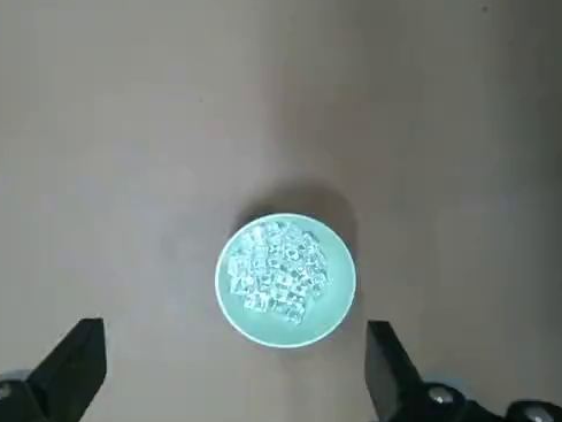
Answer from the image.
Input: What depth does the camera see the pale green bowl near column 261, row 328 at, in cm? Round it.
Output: 45 centimeters
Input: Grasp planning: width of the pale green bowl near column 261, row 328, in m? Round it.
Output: 0.14 meters
